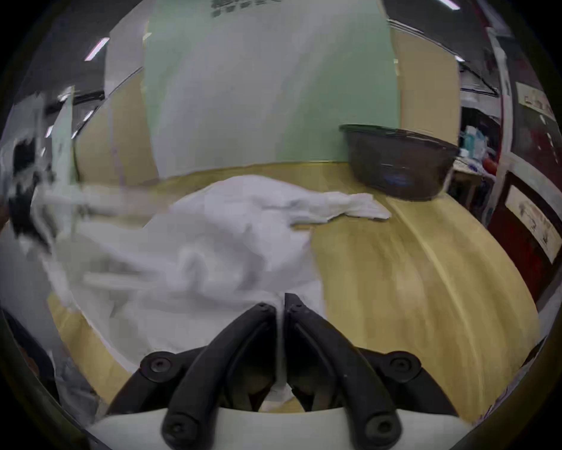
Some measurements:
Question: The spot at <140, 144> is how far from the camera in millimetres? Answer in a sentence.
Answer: The camera is 624 mm from the spot at <140, 144>.

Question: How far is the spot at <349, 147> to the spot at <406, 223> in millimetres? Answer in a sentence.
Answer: It comes to 230 mm.

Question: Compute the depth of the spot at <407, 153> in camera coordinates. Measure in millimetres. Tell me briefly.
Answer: Somewhere near 252 mm.

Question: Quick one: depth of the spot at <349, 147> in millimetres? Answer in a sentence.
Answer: The depth is 374 mm.

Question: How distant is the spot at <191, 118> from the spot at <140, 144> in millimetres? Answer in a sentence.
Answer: They're about 369 mm apart.

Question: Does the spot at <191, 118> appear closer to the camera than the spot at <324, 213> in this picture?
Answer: No

